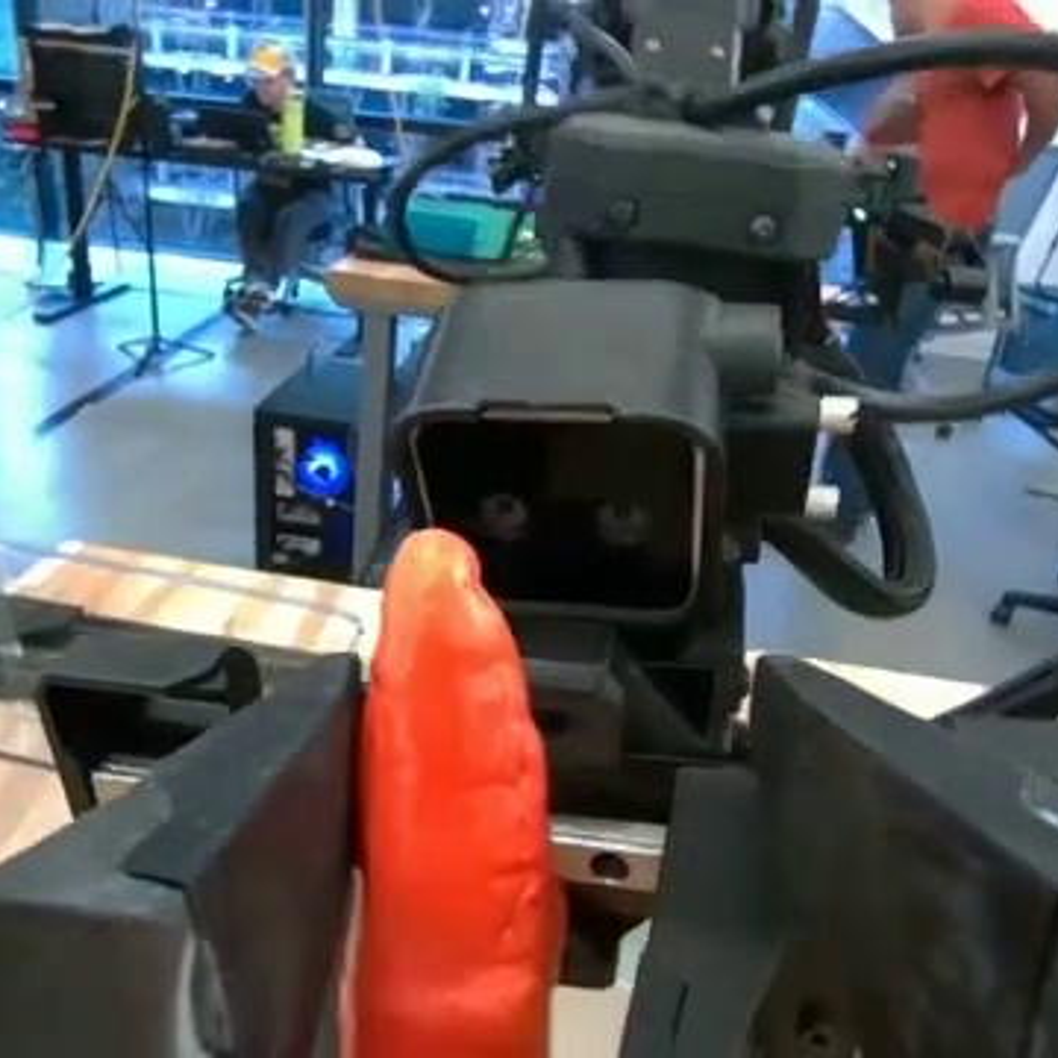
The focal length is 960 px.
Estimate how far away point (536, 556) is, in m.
0.159
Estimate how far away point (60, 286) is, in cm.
430.7
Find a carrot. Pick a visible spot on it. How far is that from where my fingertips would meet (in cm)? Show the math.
Where the fingertips would meet: at (562, 706), depth ≈ 11.0 cm
Carrot: at (459, 897), depth ≈ 9.2 cm
Forward = object depth - fingertip depth = 9.2 - 11.0 = -1.8 cm
Right of the fingertips ≈ -1.1 cm
Down from the fingertips ≈ 1.6 cm
Total distance = √(forward² + right² + down²) = √((-1.8)² + (-1.1)² + 1.6²) = 2.6 cm
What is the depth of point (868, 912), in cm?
8.1
